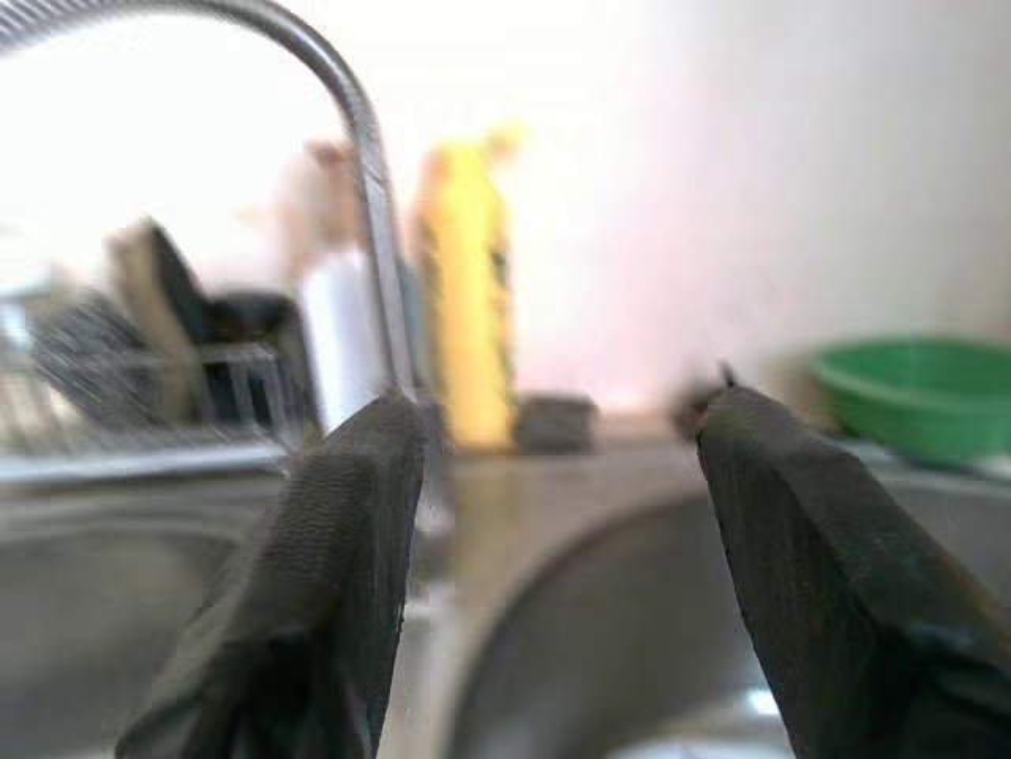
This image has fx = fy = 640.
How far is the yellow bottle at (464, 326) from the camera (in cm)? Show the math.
True span ≈ 19.2 cm
Endpoints: (461, 447), (469, 137)
Span in pixels = √((469 - 461)² + (447 - 137)²) = 310 px
Distance = focal length × true span / span in pixels = 640 × 19.2 / 310 = 39.6 cm
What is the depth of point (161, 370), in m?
0.355
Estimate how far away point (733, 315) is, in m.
0.444
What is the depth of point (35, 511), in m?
0.354
